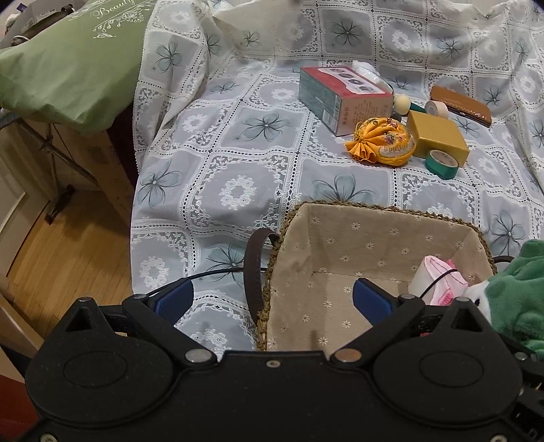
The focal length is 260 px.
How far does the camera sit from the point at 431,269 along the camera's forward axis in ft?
0.778

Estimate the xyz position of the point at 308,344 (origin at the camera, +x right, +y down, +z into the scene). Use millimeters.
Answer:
(36, 128, 239)

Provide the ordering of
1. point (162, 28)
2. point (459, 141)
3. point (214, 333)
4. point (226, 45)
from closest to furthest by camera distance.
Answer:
point (214, 333)
point (459, 141)
point (162, 28)
point (226, 45)

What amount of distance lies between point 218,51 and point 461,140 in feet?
1.778

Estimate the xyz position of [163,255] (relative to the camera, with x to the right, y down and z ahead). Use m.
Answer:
(-0.154, 0.048, 0.330)

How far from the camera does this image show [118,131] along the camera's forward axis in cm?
39.5

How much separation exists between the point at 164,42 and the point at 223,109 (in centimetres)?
18.5

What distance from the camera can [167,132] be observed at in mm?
386

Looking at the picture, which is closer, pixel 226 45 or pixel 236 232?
pixel 236 232

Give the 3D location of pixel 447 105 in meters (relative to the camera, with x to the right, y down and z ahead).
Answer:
(0.363, -0.243, 0.398)

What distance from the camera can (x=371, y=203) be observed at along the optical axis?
26.9 cm

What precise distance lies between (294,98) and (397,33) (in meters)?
0.295

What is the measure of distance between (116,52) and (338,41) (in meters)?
0.451

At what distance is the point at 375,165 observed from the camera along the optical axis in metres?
0.293

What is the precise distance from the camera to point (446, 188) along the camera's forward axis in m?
0.262

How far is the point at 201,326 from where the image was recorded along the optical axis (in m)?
0.248

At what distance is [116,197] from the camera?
0.618 m

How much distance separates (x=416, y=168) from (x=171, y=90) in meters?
0.427

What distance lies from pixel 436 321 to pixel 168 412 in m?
0.092

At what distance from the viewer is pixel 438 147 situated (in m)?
0.287

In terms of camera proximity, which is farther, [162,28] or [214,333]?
[162,28]

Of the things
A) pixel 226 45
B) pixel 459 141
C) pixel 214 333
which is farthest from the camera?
pixel 226 45

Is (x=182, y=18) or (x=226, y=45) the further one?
(x=226, y=45)
